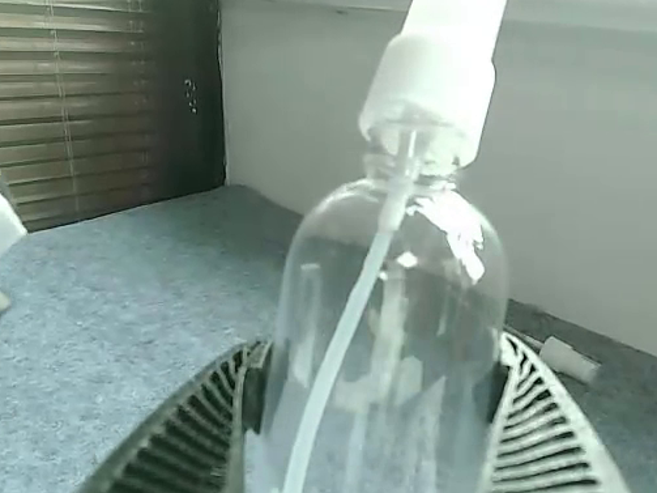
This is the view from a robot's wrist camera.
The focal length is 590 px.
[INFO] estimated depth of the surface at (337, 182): 654 millimeters.
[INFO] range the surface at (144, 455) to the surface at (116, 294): 475 millimeters.
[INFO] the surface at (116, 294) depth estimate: 532 millimeters.
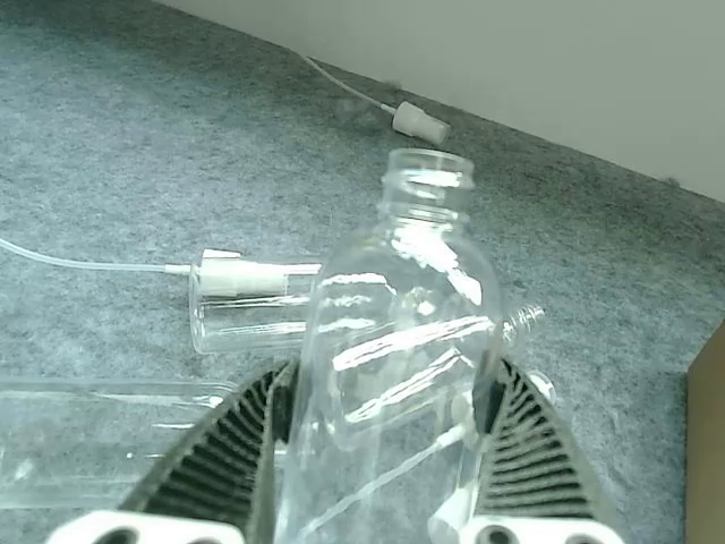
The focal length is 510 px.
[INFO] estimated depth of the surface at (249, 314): 248 millimeters.
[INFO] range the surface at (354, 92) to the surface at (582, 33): 185 millimeters.
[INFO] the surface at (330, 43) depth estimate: 477 millimeters.
